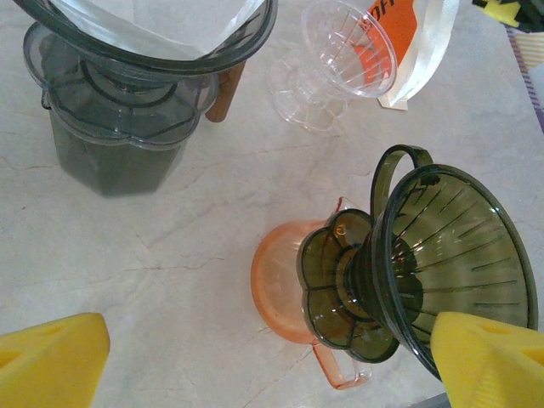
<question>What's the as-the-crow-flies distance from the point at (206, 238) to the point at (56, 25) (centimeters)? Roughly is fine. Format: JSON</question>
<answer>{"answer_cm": 20}</answer>
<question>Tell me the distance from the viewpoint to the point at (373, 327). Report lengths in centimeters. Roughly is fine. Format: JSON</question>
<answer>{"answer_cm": 21}</answer>
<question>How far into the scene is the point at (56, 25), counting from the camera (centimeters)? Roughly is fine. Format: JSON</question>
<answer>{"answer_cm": 10}</answer>
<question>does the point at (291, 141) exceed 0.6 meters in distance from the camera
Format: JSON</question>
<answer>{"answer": false}</answer>
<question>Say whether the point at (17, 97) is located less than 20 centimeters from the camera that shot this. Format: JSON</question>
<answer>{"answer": false}</answer>
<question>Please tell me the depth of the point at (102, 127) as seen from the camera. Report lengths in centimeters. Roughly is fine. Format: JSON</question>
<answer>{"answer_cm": 17}</answer>
